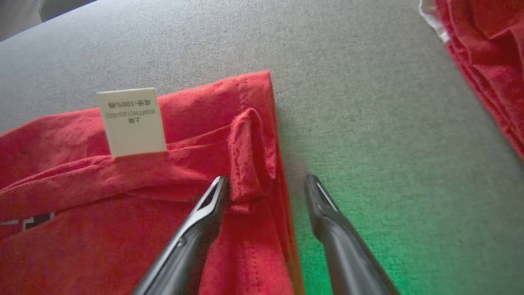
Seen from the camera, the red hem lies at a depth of 94mm.
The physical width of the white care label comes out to 28mm.
